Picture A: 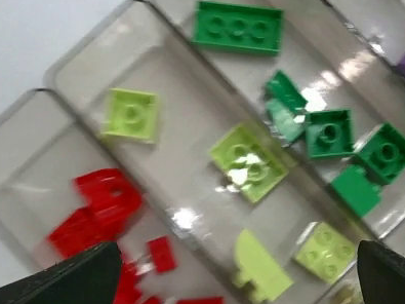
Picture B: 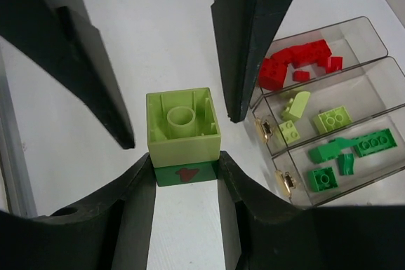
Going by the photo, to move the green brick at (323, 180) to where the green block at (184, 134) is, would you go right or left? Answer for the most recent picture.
left
